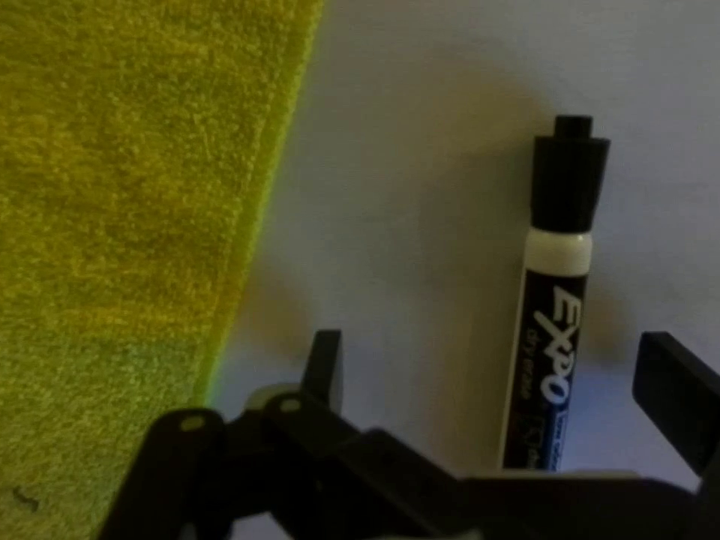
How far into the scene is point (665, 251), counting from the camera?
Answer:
151 mm.
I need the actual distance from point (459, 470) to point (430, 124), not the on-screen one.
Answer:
109 mm.
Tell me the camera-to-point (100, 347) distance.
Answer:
162 mm.
